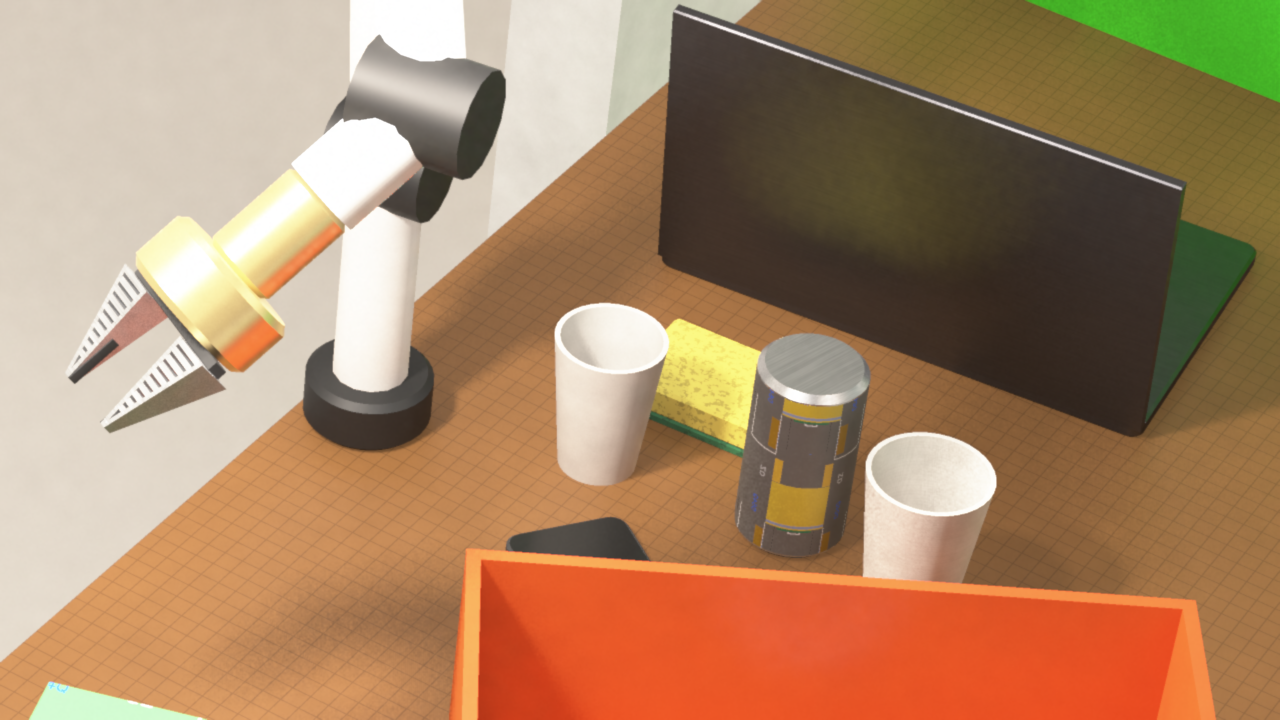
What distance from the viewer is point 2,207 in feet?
13.972

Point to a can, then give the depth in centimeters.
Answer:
(801, 445), 259.4 centimeters

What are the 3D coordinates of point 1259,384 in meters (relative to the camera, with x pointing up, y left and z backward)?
(-0.015, -0.389, -2.832)

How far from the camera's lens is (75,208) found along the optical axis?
426.9 cm

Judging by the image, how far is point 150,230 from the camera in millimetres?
4254

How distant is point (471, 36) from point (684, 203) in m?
1.777

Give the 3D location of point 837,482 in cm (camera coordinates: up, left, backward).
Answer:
(-7.1, -11.5, -262.0)

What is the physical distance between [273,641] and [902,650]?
0.357 m

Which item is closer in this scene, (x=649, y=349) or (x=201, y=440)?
(x=649, y=349)

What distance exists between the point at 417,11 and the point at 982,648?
49.3 cm

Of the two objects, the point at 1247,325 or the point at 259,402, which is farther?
the point at 259,402

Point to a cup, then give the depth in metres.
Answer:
(605,389), 2.629 metres

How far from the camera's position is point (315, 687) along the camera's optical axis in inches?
99.14

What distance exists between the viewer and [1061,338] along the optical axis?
108.08 inches

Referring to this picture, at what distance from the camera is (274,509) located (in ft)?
8.649

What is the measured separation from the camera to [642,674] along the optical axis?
248.7 centimetres

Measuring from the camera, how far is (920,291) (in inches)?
109.23

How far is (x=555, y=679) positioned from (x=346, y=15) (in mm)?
2168

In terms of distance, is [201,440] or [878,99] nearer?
[878,99]
